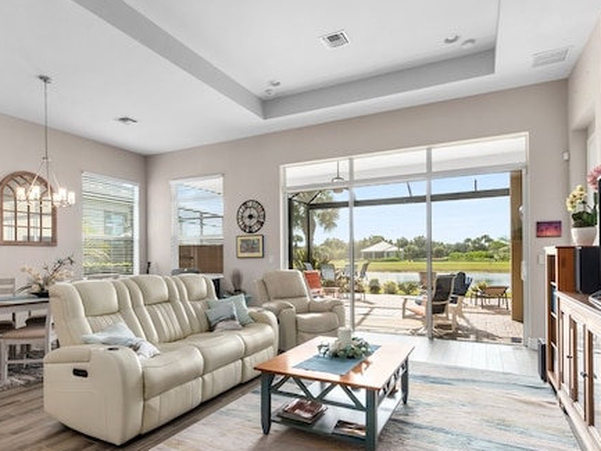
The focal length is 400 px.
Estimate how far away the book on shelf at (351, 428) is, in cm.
246.9
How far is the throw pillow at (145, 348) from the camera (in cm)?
288.7
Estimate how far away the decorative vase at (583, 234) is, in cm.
309.4
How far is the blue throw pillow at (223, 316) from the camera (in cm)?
394.5
